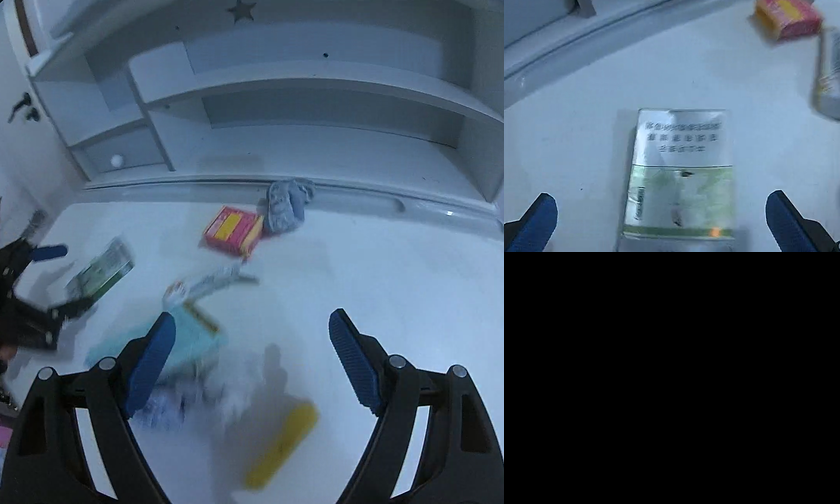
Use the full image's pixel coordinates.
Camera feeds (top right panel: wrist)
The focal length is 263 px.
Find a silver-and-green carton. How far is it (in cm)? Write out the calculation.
Pixel: (677, 202)
Opposite edges: (624, 197), (735, 205)
Span in pixels = sqrt((735 - 624)**2 + (205 - 197)**2) = 111 px
Real span ~ 5.5 cm
Distance = focal length * real span / span in pixels = 263 * 5.5 / 111 = 13.0 cm
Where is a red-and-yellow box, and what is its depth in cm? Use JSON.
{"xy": [789, 15], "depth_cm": 17.6}
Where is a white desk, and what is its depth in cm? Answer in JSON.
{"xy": [556, 117], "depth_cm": 17.7}
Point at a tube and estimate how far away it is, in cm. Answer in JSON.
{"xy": [833, 70], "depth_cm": 15.5}
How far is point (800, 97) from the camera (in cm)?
15.5
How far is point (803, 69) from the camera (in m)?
0.167
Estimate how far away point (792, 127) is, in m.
0.145
